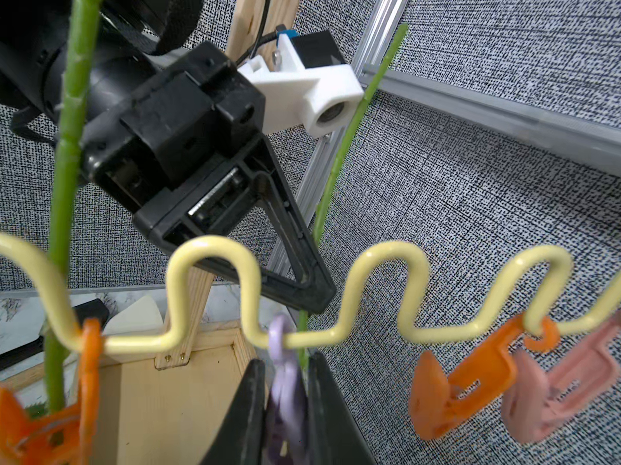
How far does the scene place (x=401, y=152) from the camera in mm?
447

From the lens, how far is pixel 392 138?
1.506 feet

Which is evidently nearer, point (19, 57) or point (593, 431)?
point (19, 57)

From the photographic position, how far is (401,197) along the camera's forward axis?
1.462ft

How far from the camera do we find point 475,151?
36.8 centimetres

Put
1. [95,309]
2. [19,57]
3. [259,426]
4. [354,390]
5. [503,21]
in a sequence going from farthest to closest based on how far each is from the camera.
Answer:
[354,390] → [95,309] → [503,21] → [19,57] → [259,426]

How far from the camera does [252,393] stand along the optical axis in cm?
7.6

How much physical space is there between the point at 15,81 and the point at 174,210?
0.314 ft

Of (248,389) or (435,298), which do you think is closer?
(248,389)

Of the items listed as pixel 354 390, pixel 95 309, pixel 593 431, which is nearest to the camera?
pixel 593 431

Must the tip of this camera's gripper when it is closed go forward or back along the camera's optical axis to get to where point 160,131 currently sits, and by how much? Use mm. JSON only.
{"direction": "back", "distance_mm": 20}

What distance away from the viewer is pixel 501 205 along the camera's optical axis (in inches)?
13.56

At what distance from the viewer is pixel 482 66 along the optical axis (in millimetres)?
365

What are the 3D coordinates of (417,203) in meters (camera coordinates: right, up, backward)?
(0.163, 0.043, -0.424)

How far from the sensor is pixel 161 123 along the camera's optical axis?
7.7cm

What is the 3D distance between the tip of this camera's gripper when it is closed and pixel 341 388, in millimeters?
470

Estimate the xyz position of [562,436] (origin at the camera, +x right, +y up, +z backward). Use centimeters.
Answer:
(24.9, -19.0, -29.2)

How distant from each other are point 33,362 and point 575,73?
28.16 inches

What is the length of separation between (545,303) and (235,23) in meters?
0.246

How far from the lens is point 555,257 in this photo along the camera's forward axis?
10.0 cm

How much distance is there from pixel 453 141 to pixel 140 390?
550mm

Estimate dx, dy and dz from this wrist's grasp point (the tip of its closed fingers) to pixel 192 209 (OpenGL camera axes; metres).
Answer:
(-0.036, 0.057, -0.001)

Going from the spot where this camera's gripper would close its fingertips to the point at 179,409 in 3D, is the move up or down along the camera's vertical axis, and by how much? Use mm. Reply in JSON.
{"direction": "down", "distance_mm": 185}

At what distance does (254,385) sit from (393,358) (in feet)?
1.368

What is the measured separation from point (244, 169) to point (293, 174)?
0.460 meters

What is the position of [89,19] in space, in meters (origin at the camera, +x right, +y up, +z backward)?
(-0.063, 0.056, -0.066)

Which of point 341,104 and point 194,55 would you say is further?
point 341,104
